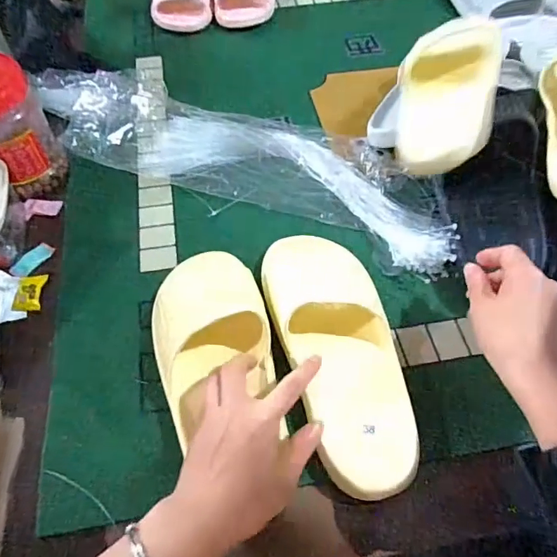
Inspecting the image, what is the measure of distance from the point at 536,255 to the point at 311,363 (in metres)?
0.24

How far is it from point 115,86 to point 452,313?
49.7 centimetres

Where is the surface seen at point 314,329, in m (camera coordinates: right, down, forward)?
(0.033, 0.047, 0.429)

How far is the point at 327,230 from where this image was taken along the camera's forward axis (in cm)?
53.3

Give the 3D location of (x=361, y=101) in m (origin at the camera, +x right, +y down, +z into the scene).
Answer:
(0.114, -0.242, 0.642)

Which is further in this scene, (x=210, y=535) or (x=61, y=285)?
(x=61, y=285)

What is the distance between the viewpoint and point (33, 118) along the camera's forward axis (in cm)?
52.2

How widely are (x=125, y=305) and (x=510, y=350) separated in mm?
348

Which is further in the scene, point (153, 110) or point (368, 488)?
point (153, 110)

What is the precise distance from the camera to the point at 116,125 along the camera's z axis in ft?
1.94

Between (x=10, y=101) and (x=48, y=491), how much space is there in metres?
0.38

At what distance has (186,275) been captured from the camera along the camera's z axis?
0.45 metres

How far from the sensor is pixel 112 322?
462 millimetres

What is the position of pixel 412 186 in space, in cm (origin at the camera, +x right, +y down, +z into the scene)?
(15.0, -10.3, 52.5)

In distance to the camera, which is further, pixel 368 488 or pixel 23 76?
pixel 23 76

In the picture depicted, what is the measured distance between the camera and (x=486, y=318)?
36.4cm

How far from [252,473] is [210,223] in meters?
0.30

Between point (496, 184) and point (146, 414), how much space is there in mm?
410

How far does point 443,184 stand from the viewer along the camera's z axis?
0.51 m

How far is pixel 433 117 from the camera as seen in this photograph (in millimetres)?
483

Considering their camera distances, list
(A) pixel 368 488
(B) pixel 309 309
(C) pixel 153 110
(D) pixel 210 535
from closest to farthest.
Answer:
(D) pixel 210 535, (A) pixel 368 488, (B) pixel 309 309, (C) pixel 153 110

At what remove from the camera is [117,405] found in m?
0.42

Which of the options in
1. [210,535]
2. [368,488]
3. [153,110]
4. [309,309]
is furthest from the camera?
[153,110]
